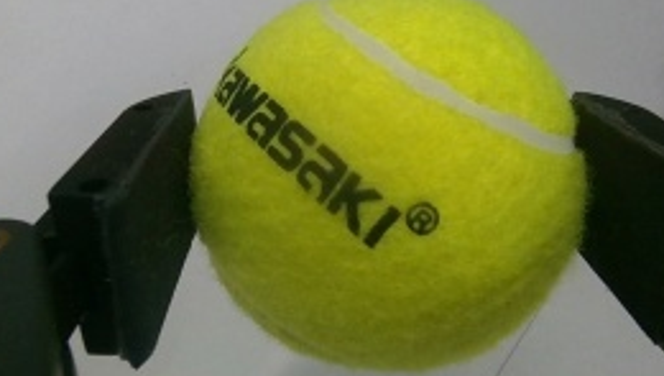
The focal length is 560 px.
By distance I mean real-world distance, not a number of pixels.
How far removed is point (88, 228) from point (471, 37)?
6.5 centimetres

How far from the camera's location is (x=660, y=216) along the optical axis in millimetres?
82

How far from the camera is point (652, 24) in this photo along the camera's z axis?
0.317 metres

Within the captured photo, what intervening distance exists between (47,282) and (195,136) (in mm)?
40

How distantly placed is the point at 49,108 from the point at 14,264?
7.75 inches

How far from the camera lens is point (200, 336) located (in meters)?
0.200

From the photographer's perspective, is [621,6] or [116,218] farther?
[621,6]

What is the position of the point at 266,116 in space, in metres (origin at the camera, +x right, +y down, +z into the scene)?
(-0.010, -0.011, 0.089)

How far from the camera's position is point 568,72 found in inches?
11.39

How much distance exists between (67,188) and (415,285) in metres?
0.051

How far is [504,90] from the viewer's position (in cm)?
8.8

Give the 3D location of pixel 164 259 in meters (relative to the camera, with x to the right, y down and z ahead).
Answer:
(-0.028, 0.012, 0.092)

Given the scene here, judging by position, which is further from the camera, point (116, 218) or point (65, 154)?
point (65, 154)

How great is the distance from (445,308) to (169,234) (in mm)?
47

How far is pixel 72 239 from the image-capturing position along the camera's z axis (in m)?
0.077

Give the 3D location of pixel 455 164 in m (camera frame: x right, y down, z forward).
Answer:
(0.019, -0.003, 0.083)

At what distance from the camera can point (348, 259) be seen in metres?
0.084

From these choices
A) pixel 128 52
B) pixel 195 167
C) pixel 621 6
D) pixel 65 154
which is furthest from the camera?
pixel 621 6

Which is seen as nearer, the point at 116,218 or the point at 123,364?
the point at 116,218

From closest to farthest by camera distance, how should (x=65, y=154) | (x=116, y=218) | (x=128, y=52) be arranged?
1. (x=116, y=218)
2. (x=65, y=154)
3. (x=128, y=52)

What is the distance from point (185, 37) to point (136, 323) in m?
0.216

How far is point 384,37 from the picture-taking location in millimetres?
88

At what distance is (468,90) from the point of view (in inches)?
3.36
